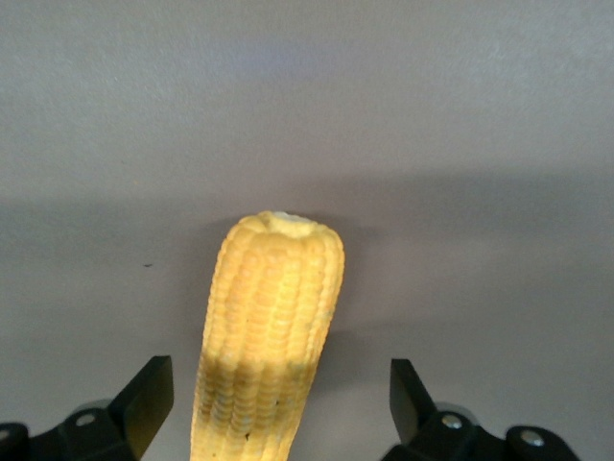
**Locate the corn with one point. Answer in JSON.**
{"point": [273, 307]}

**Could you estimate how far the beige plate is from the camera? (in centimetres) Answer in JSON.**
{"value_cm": null}

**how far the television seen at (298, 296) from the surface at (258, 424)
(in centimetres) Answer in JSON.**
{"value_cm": null}

